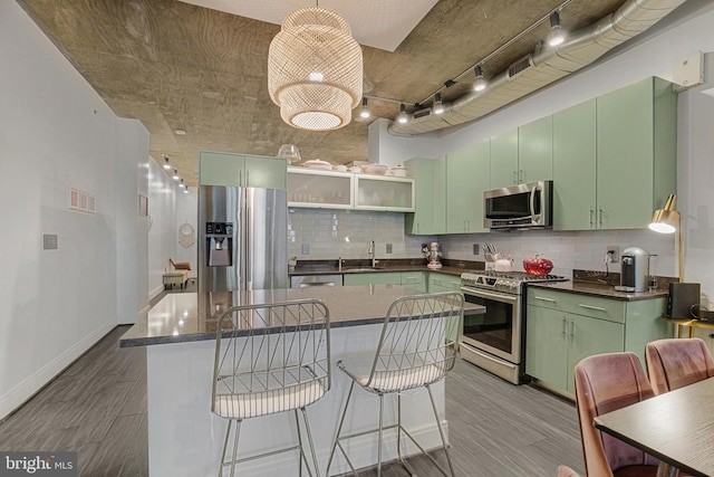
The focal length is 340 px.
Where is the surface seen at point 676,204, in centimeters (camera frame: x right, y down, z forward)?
(231, -24, 245)

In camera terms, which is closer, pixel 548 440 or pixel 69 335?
pixel 548 440

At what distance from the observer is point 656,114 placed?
2.35 metres

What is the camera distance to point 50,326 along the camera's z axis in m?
2.94

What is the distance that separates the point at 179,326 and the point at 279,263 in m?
2.27

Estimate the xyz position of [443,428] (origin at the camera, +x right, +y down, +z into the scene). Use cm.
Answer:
(53, 115, 206)

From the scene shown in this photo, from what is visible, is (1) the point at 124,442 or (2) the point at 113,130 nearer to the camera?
(1) the point at 124,442

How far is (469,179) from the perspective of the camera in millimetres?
3957

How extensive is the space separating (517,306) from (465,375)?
81cm

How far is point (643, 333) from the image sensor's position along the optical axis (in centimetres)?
230

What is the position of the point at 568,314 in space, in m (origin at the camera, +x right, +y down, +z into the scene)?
(1.62, 0.58, 2.60)

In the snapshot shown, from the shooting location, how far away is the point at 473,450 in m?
2.03

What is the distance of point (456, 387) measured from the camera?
288 cm

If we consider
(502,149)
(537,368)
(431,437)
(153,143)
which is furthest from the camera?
(153,143)

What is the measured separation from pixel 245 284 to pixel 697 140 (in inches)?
156

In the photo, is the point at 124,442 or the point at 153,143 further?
the point at 153,143

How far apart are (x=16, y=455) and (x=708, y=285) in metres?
4.43

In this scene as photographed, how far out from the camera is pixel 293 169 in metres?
3.96

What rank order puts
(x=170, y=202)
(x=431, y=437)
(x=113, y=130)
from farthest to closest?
(x=170, y=202)
(x=113, y=130)
(x=431, y=437)

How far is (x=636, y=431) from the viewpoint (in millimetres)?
877

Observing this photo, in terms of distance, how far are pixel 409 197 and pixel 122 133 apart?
4104 millimetres

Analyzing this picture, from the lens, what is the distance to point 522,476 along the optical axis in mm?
1807

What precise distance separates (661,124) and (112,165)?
5851 millimetres
